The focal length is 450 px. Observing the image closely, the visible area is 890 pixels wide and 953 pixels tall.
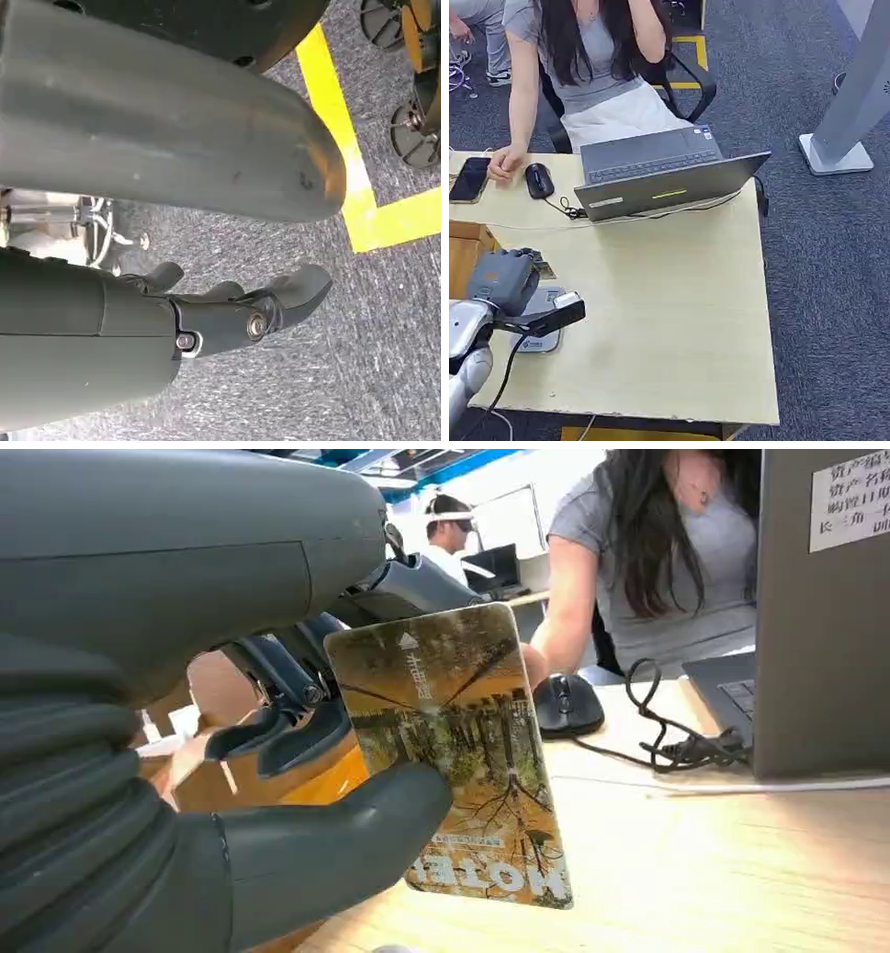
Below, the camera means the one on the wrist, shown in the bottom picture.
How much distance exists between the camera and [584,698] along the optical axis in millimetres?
374
